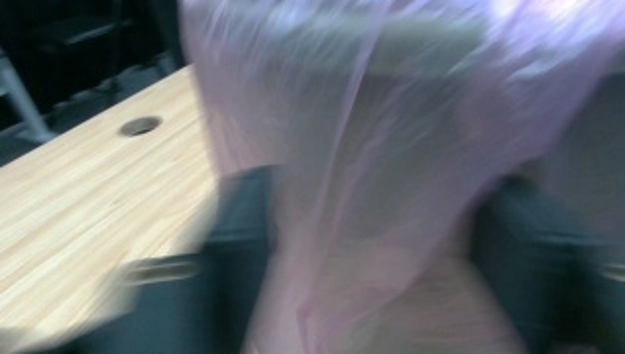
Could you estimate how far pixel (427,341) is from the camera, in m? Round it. 0.11 m.
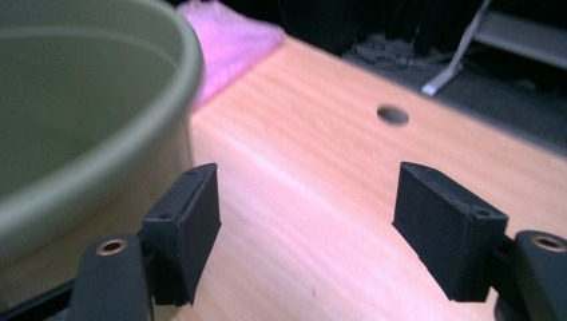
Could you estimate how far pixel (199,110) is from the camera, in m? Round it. 0.43 m.
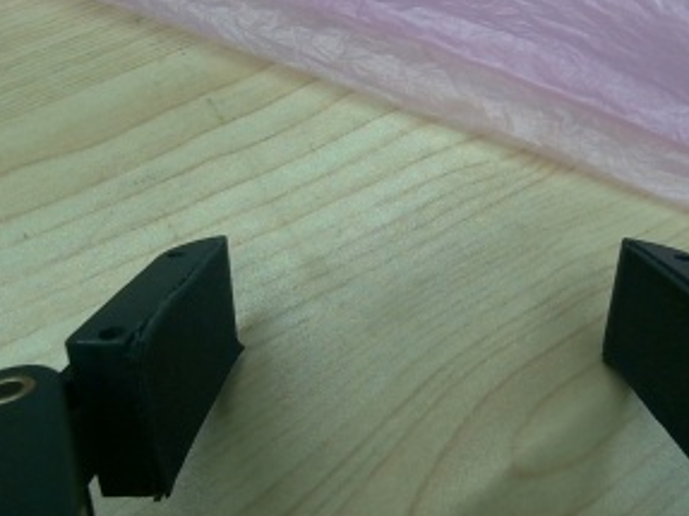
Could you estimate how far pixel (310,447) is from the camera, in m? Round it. 0.10 m.
